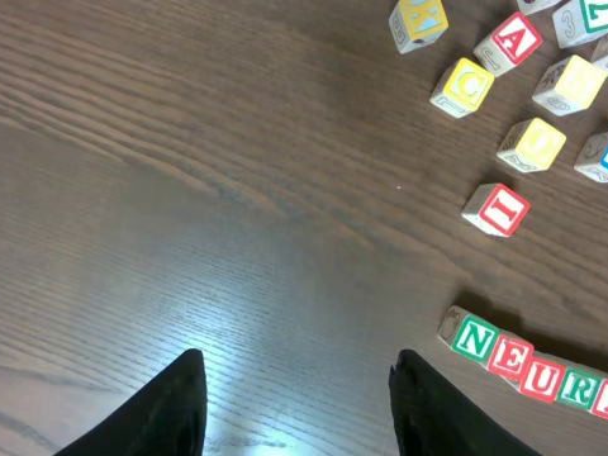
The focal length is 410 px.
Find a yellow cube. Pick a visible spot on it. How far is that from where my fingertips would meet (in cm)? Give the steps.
Where the fingertips would meet: at (291, 374), depth ≈ 9.5 cm
Yellow cube: at (530, 147), depth ≈ 30.4 cm
Ahead = object depth - fingertip depth = 30.4 - 9.5 = 20.9 cm
Right of the fingertips ≈ 17.5 cm
Down from the fingertips ≈ -9.4 cm
Total distance = √(ahead² + right² + down²) = √(20.9² + 17.5² + (-9.4)²) = 28.8 cm
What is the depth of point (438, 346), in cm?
34.3
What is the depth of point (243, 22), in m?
0.322
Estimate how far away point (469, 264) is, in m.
0.339
